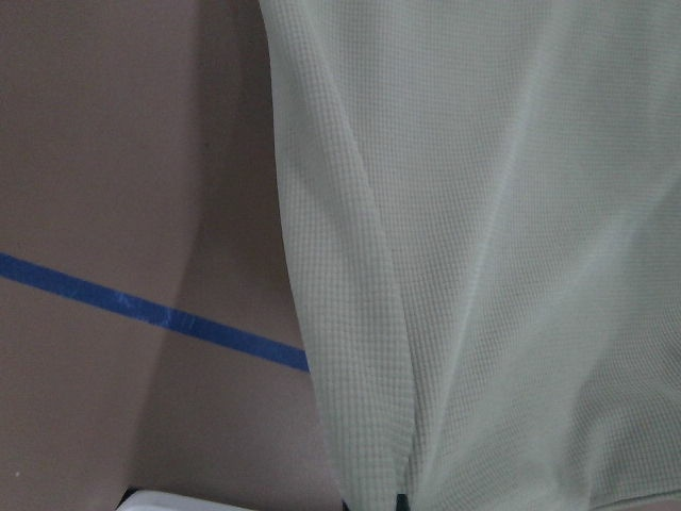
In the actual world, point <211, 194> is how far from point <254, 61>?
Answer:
~0.064 m
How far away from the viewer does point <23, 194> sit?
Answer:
~0.211 m
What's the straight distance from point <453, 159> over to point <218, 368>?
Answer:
~0.146 m
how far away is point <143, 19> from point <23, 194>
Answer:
~0.091 m
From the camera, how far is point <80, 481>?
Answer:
~0.228 m
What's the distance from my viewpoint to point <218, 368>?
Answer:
~0.235 m
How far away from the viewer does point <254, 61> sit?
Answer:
~0.225 m
